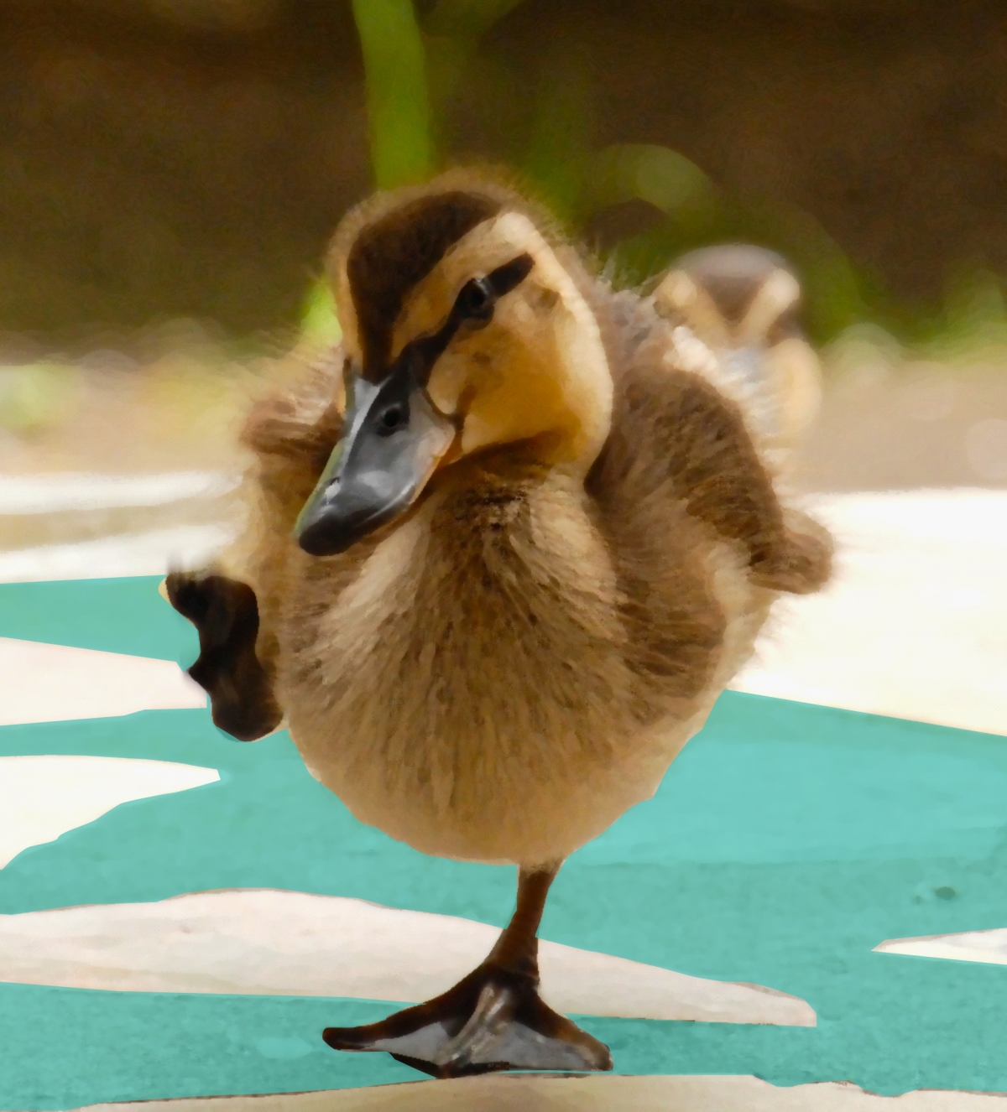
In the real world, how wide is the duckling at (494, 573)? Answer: 9.6 cm.
